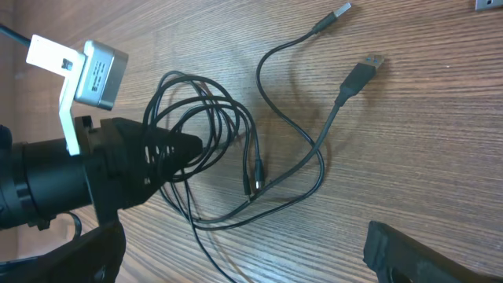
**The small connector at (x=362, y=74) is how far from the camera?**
18.6 centimeters

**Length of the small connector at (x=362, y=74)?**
4.9 centimeters

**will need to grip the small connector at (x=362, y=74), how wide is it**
1.5 centimeters

